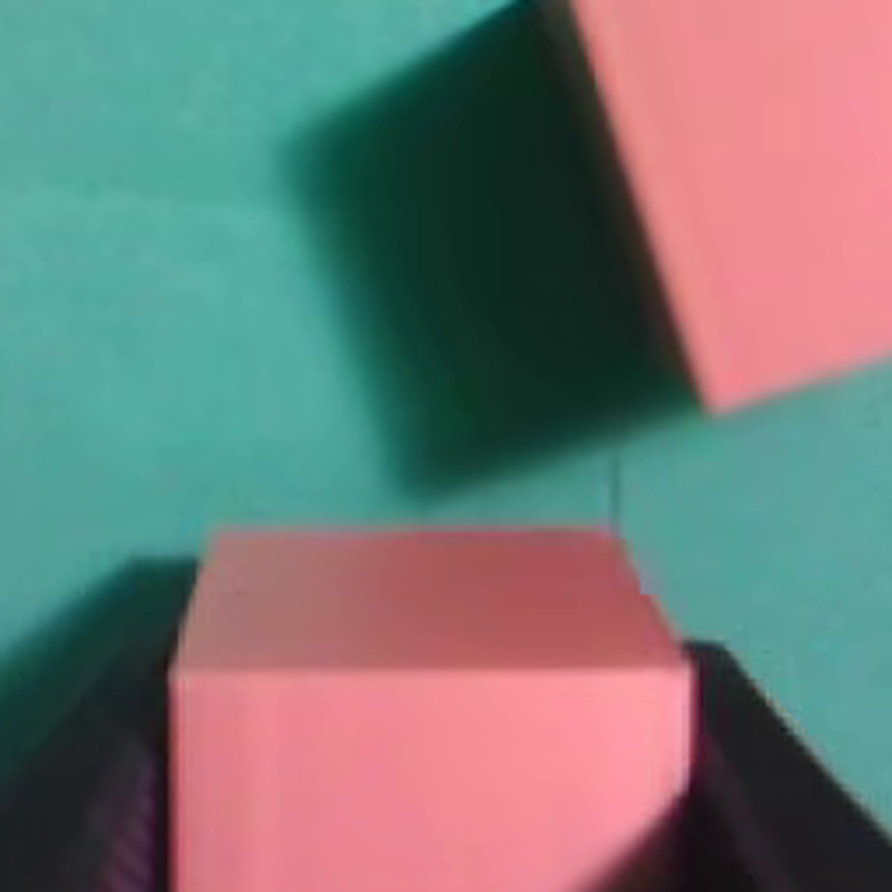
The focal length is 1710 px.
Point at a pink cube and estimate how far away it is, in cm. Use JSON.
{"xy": [428, 725], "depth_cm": 9.8}
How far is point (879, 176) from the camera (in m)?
0.107
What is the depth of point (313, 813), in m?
0.098
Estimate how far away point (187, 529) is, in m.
0.142
